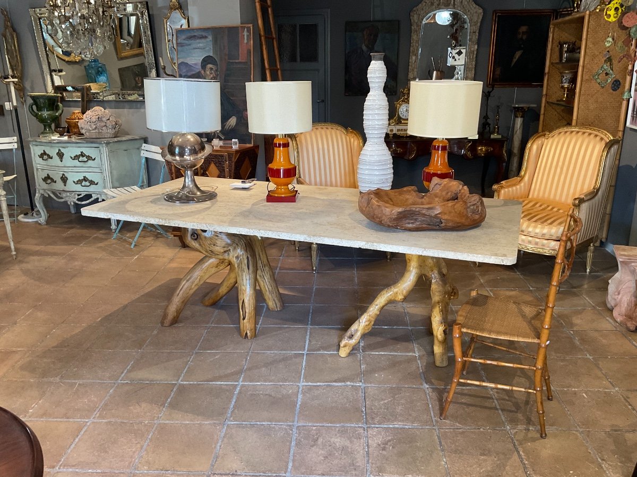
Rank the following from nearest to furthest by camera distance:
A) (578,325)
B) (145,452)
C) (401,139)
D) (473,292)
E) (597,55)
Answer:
1. (145,452)
2. (473,292)
3. (578,325)
4. (597,55)
5. (401,139)

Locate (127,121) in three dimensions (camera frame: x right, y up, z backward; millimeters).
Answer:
(-2021, 1236, -5336)

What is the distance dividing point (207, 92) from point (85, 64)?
3192 mm

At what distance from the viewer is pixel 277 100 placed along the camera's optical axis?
2.63 metres

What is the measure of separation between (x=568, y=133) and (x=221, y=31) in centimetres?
309

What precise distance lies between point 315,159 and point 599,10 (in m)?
2.57

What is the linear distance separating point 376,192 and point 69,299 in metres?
2.33

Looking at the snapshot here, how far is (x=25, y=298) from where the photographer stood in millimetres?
3531

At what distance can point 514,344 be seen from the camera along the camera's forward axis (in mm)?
2908

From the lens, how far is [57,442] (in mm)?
2137

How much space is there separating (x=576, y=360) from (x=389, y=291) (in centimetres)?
108

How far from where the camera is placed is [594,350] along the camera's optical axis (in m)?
2.83

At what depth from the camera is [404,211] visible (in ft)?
7.52

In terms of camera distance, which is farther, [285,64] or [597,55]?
[285,64]

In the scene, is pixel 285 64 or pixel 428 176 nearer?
pixel 428 176

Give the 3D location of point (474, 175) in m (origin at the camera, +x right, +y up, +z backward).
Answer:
(1.97, 0.80, -6.38)

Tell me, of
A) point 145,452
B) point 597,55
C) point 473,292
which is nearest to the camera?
point 145,452

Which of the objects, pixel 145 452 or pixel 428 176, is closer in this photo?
pixel 145 452

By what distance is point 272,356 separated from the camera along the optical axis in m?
2.78

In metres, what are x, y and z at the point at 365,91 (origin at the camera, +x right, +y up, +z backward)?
(0.58, 1.83, -6.29)

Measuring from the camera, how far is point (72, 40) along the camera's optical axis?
4441 mm

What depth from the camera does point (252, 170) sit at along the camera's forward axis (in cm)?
466

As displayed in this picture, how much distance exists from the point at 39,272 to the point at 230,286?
175 centimetres
